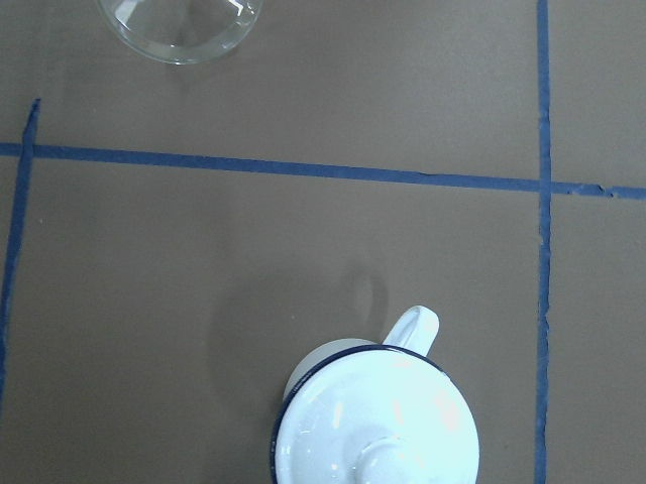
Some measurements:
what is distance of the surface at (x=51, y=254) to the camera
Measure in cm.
The camera is 34.2 centimeters from the surface at (x=51, y=254).
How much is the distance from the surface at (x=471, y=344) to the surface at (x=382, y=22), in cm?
Straight line: 26.6 centimeters.
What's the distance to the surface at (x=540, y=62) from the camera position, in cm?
That's 38.7 centimeters.
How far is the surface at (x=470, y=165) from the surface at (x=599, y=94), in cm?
I get 12.9 centimeters.
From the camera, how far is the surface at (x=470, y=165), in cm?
That's 37.4 centimeters.
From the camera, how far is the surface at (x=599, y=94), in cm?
I'd estimate 38.8 centimeters.
